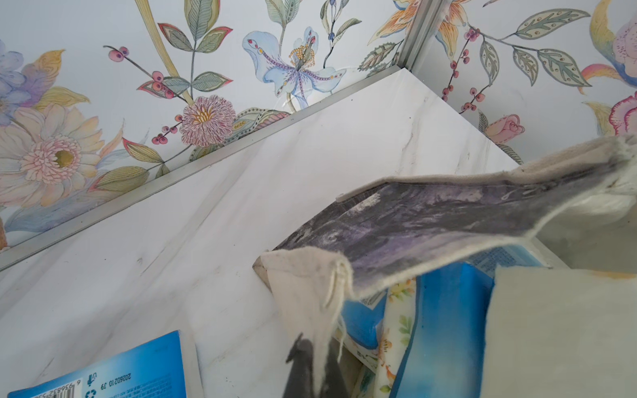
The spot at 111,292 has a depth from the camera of 0.319 m.
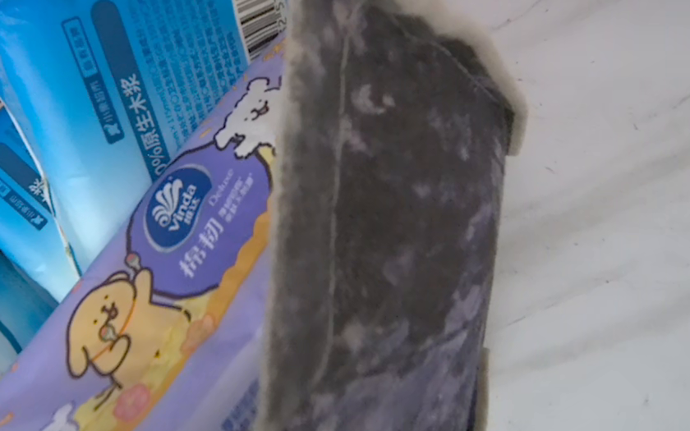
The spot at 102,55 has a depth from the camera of 0.130 m.
